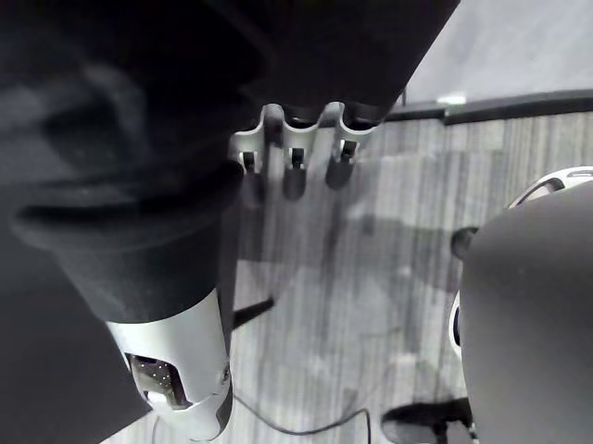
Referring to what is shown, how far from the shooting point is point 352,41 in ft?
0.239

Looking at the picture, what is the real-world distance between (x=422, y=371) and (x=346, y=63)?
601mm

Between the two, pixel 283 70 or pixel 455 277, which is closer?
pixel 283 70

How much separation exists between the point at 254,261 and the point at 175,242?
2.069 feet

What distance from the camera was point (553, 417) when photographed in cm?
9.9

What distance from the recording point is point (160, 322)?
72 mm

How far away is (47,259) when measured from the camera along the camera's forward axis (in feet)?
0.731

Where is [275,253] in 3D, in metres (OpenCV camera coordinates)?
(-0.033, 0.057, 0.665)

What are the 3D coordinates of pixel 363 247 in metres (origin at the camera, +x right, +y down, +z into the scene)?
(0.155, 0.037, 0.588)

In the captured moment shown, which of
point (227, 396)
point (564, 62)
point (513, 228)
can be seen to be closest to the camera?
point (227, 396)

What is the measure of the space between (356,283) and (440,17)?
555 millimetres

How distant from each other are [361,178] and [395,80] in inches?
20.71

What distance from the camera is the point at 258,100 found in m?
0.073

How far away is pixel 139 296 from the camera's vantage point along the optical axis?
66 mm

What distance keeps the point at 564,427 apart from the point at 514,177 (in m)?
0.528

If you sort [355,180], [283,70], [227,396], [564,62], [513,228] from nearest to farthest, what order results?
[283,70] < [227,396] < [513,228] < [564,62] < [355,180]

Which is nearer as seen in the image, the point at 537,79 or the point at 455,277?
the point at 537,79

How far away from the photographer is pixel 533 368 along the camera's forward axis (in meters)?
0.110

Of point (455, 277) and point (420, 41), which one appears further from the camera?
point (455, 277)

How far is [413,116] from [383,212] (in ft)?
0.644

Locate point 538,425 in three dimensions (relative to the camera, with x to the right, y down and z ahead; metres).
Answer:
(0.095, 0.075, 0.105)

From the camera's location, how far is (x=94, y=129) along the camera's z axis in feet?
0.145

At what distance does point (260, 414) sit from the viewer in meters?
0.656
